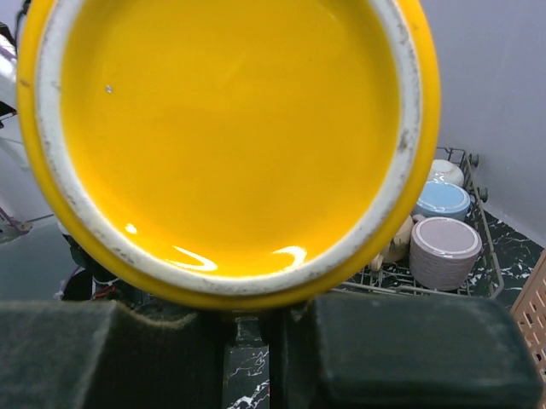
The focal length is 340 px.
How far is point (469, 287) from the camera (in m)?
0.561
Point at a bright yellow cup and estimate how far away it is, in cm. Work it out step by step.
Position in the image: (232, 151)
Edge pixels: (29, 155), (432, 155)
Size in the image = 432 - 29 = 403 px
Actual size ≈ 8.3 cm
Distance from the camera = focal length · actual size / size in the image = 340 · 8.3 / 403 = 7.0 cm
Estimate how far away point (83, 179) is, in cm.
6.8
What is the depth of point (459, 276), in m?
0.523
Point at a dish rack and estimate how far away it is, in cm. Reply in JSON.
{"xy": [384, 279], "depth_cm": 58.9}
